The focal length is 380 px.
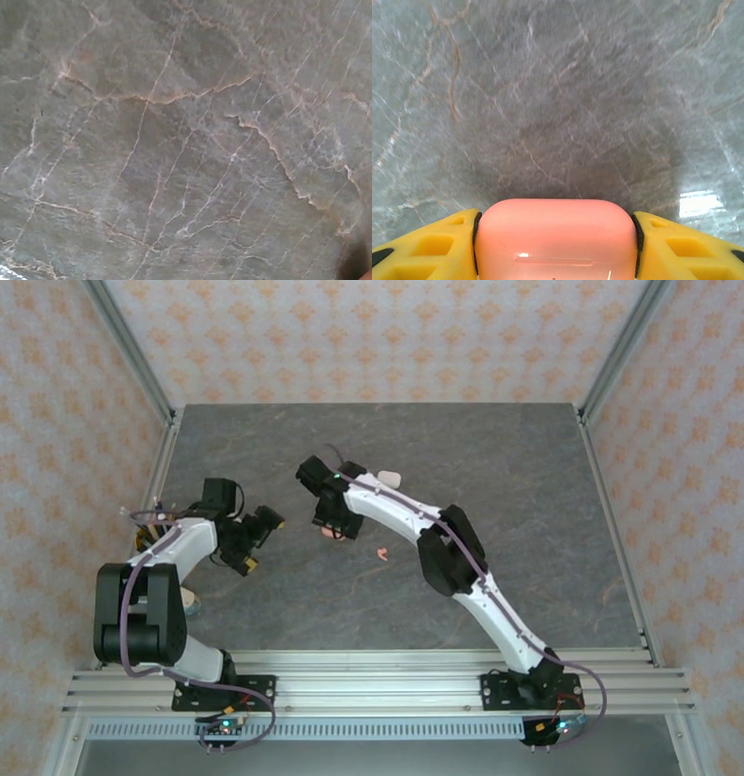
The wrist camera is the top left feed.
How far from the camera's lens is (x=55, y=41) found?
94 mm

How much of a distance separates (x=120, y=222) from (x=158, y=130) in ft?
0.107

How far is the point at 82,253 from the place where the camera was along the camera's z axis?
0.387 feet

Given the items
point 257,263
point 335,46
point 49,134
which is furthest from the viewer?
point 257,263

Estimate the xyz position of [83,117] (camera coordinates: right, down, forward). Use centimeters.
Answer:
(-2.8, -0.6, 10.4)

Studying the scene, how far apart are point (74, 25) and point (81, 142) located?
3.0 centimetres

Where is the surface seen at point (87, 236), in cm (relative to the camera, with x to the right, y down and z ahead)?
(-3.1, 3.0, 11.7)

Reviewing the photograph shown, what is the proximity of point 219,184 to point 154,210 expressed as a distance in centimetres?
2.6

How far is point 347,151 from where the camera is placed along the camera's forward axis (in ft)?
0.535

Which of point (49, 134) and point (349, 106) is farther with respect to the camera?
point (349, 106)

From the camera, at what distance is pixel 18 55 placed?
9.1cm

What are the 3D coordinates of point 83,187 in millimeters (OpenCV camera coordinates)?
(-30, 14, 110)

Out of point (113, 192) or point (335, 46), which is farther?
point (335, 46)

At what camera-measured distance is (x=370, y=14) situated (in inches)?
5.56

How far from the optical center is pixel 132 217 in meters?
0.123

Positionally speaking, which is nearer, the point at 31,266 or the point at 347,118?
the point at 31,266

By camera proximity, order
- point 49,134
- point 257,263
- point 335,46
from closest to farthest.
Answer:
point 49,134
point 335,46
point 257,263

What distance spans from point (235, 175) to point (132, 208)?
39 millimetres

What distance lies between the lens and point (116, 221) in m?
0.120

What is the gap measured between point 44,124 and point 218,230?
77 millimetres

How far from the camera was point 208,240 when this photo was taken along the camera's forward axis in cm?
14.3

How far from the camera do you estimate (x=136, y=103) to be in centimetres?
10.9

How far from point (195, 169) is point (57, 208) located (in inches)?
1.79
